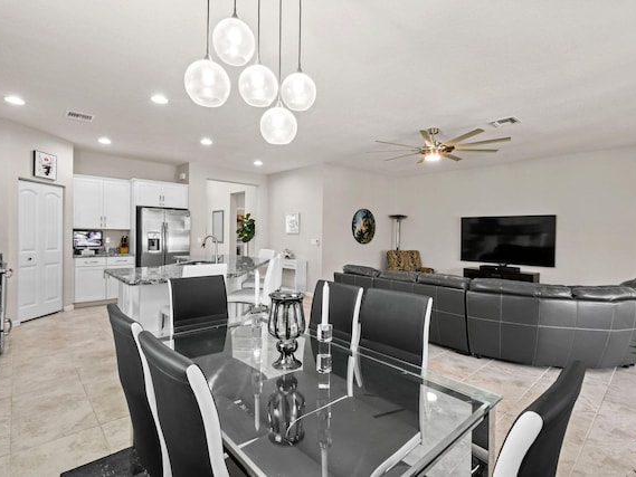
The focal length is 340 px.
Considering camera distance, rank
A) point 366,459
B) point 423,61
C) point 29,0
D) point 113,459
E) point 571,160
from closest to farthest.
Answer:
point 366,459
point 113,459
point 29,0
point 423,61
point 571,160

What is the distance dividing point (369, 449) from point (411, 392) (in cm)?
46

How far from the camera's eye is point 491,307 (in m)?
3.29

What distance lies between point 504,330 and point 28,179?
611cm

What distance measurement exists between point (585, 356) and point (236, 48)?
3779 millimetres

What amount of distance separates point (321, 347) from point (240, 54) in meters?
1.59

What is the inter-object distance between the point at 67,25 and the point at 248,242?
20.2 feet

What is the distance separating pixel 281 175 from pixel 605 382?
20.2 ft

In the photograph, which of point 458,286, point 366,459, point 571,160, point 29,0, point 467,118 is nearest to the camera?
point 366,459

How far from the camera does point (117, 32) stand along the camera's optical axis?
2.34m

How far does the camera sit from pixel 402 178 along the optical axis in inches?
316

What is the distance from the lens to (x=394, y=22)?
2.27 meters

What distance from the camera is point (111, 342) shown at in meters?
3.80

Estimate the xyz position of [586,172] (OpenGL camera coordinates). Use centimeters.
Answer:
(440, 109, -570)

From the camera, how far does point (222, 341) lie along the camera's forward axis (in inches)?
79.8

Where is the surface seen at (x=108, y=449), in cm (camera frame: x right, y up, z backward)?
(-126, -127, -198)

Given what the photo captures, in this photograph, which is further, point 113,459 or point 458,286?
point 458,286

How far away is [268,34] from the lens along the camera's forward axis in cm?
240

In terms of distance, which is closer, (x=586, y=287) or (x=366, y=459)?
(x=366, y=459)

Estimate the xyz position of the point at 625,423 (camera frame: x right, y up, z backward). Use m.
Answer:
(2.10, -1.27, -2.38)

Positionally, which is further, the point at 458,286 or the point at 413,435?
the point at 458,286

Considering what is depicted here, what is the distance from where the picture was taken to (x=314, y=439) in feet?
3.65

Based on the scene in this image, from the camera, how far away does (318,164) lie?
663cm
